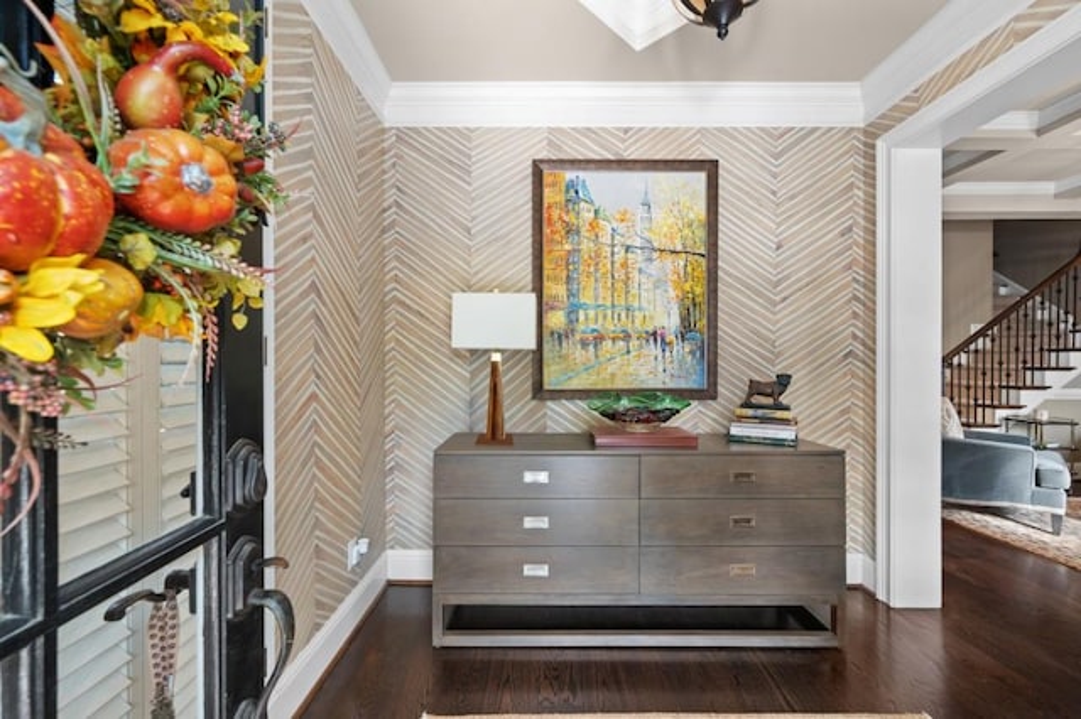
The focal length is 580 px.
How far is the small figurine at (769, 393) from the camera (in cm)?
268.6
